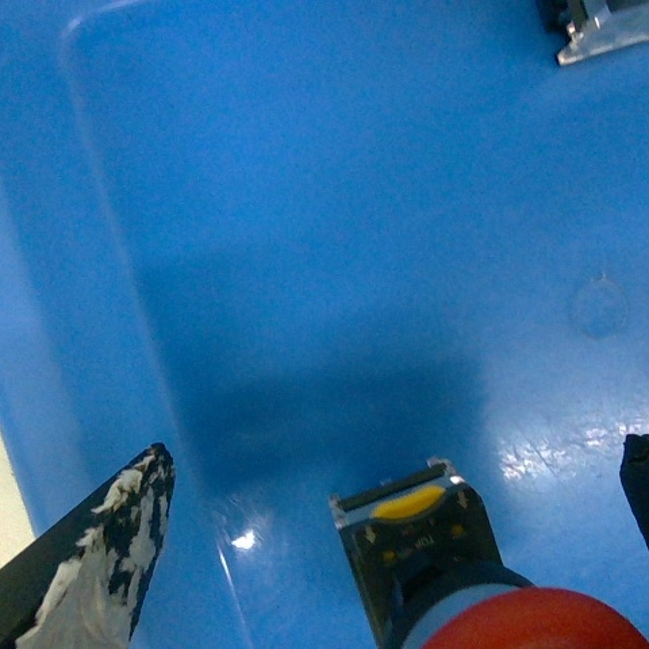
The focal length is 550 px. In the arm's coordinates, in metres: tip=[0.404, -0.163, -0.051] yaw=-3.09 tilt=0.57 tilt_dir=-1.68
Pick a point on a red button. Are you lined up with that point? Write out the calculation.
Red button: at (527, 618)
Spot straight below the gripper: (376, 431)
Offset right in the image ≈ 0.010 m
Offset up in the image ≈ -0.015 m
Image right, in the arm's axes = (cos(yaw), sin(yaw)) = (cos(-3.09), sin(-3.09)) = (-0.999, -0.052)
Image up, in the arm's axes = (-sin(yaw), cos(yaw)) = (0.052, -0.999)
Move = offset right · image right + offset up · image up = 0.010 · (-0.999, -0.052) + (-0.015) · (0.052, -0.999) = (-0.011, 0.014) m
Target = tip + move = (0.404, -0.163) + (-0.011, 0.014) = (0.393, -0.149) m
Length of the move = √((-0.011)² + 0.014²) = 0.018 m
Lined up (within 0.02 m)? 0.018 < 0.02, so yes
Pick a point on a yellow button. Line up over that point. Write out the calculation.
Yellow button: at (414, 503)
Spot straight below the gripper: (376, 431)
Offset right in the image ≈ 0.003 m
Offset up in the image ≈ -0.010 m
Image right, in the arm's axes = (cos(yaw), sin(yaw)) = (cos(-3.09), sin(-3.09)) = (-0.999, -0.052)
Image up, in the arm's axes = (-sin(yaw), cos(yaw)) = (0.052, -0.999)
Move = offset right · image right + offset up · image up = 0.003 · (-0.999, -0.052) + (-0.010) · (0.052, -0.999) = (-0.004, 0.010) m
Target = tip + move = (0.404, -0.163) + (-0.004, 0.010) = (0.400, -0.153) m
Length of the move = √((-0.004)² + 0.010²) = 0.011 m
Lined up before the move (within 0.02 m)? 0.011 < 0.02, so yes
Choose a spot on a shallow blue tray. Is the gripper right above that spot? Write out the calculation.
Shallow blue tray: at (321, 246)
Spot straight below the gripper: (376, 431)
Offset right in the image ≈ -0.013 m
Offset up in the image ≈ 0.047 m
Image right, in the arm's axes = (cos(yaw), sin(yaw)) = (cos(-3.09), sin(-3.09)) = (-0.999, -0.052)
Image up, in the arm's axes = (-sin(yaw), cos(yaw)) = (0.052, -0.999)
Move = offset right · image right + offset up · image up = -0.013 · (-0.999, -0.052) + 0.047 · (0.052, -0.999) = (0.015, -0.046) m
Target = tip + move = (0.404, -0.163) + (0.015, -0.046) = (0.419, -0.209) m
Length of the move = √(0.015² + (-0.046)²) = 0.048 m
Lined up (within 0.02 m)? 0.048 ≥ 0.02, so no
